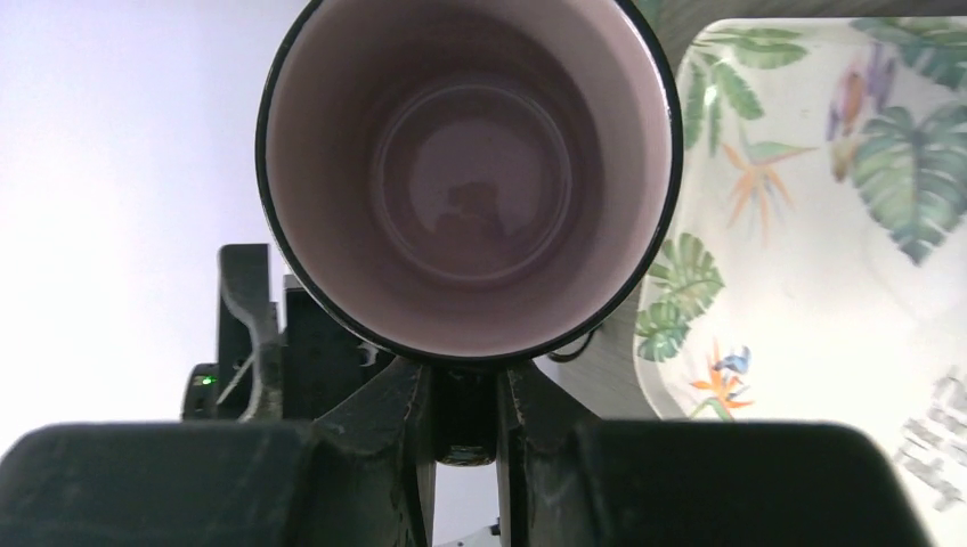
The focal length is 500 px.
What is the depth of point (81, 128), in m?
0.681
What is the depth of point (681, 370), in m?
0.410
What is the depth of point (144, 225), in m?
0.707
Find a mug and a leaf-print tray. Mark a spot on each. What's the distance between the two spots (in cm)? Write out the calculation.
Mug: pixel (468, 131), depth ≈ 15.1 cm
Leaf-print tray: pixel (804, 304), depth ≈ 27.5 cm
Offset across the image ≈ 19.6 cm
Depth offset = 27.5 - 15.1 = 12.4 cm
Straight-line distance = √(offset across the image² + depth offset²) = √(19.6² + 12.4²) = 23.2 cm
